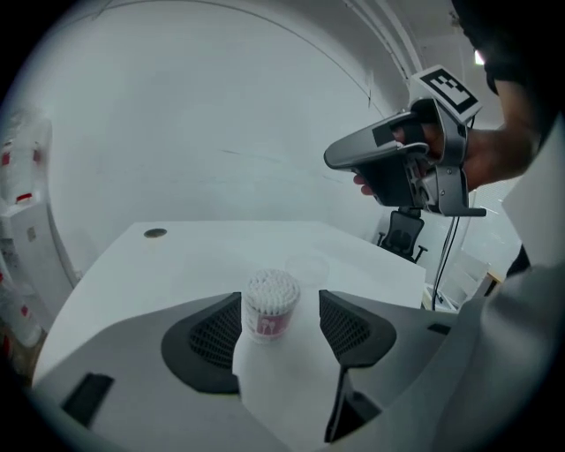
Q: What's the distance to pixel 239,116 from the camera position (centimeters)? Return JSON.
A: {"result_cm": 54.7}
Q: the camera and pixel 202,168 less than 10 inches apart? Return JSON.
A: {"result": false}
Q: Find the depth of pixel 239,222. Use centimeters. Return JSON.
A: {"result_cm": 53.3}
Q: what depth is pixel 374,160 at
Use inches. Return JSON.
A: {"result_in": 3.9}
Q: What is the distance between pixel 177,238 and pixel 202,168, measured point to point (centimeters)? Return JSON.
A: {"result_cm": 41.2}
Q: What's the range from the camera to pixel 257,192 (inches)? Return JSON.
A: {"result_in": 29.3}
